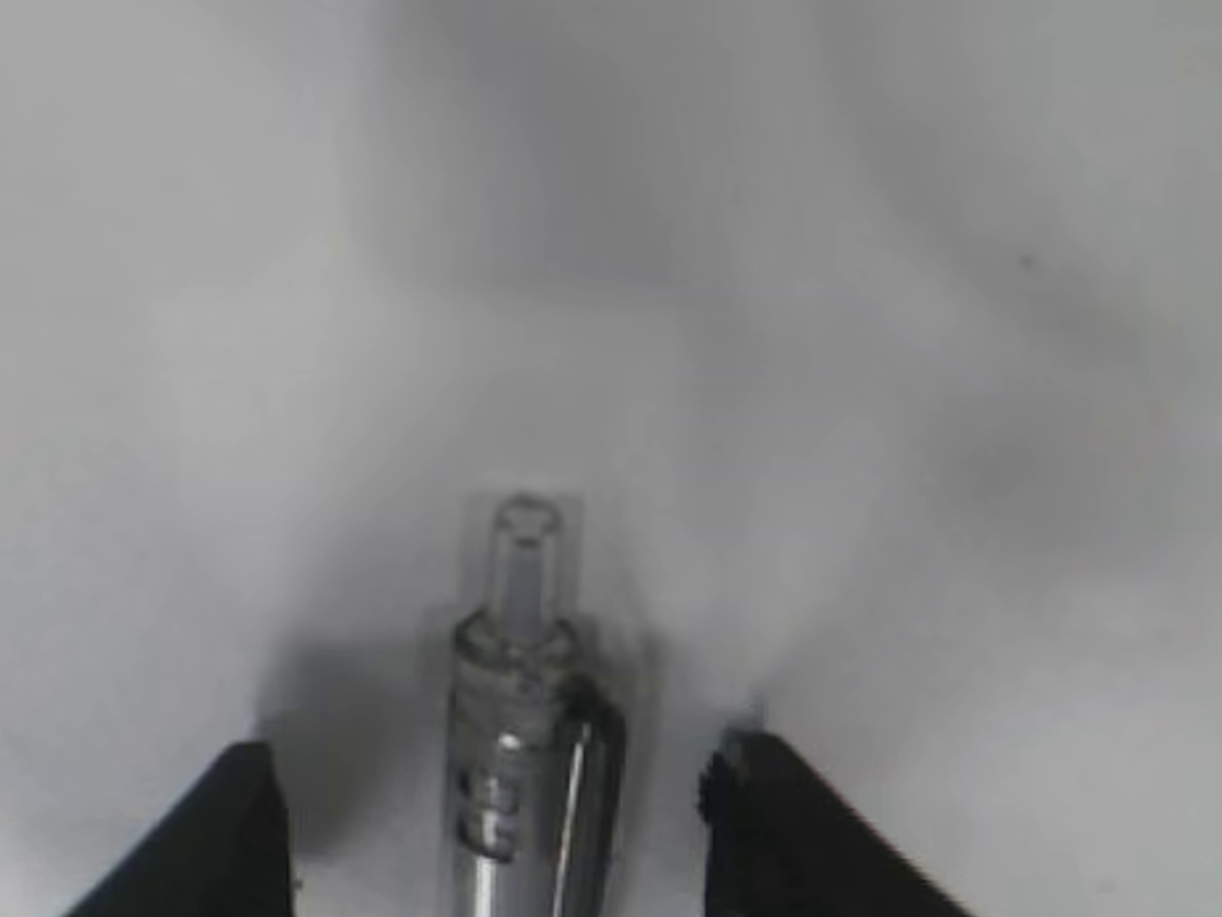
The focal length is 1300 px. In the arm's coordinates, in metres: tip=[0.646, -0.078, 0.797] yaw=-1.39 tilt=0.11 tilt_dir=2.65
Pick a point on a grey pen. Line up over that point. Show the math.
Grey pen: pixel (512, 833)
Going straight down, the gripper lands at: (490, 775)
Offset right in the picture ≈ 0.002 m
Offset up in the picture ≈ 0.001 m
Picture right, in the arm's axes = (cos(yaw), sin(yaw)) = (cos(-1.39), sin(-1.39)) = (0.180, -0.984)
Picture up, in the arm's axes = (-sin(yaw), cos(yaw)) = (0.984, 0.180)
Move = offset right × picture right + offset up × picture up = 0.002 × (0.180, -0.984) + 0.001 × (0.984, 0.180) = (0.001, -0.002) m
Goal = tip + move = (0.646, -0.078) + (0.001, -0.002) = (0.647, -0.080) m
Distance to move = √(0.001² + (-0.002)²) = 0.002 m
Already lined up (within 0.02 m)? 0.002 < 0.02, so yes
